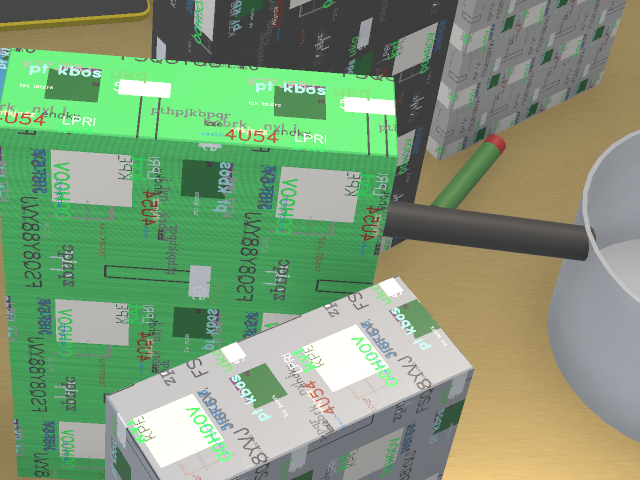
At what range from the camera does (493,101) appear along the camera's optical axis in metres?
1.13

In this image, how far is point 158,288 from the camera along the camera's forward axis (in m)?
0.79

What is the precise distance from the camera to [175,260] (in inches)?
30.54

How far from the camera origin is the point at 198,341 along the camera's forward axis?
0.82m

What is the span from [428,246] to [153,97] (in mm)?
390

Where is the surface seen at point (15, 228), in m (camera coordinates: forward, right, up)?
(0.758, -0.150, 0.006)

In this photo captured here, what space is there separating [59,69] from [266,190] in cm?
11.5

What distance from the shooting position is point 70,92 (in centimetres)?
72.8

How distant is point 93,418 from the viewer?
0.88 m

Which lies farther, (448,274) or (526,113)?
(526,113)

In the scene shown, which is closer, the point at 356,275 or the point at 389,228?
the point at 356,275

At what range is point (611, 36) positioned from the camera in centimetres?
118.0

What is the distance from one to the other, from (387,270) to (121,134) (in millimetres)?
383

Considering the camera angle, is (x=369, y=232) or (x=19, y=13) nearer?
(x=369, y=232)

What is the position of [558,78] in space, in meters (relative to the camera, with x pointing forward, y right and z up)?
(1.171, 0.182, 0.123)

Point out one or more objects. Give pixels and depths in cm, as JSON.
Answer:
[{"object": "box", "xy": [171, 222], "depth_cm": 75.5}]

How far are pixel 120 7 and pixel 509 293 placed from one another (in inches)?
15.41

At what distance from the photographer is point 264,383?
71.1 centimetres
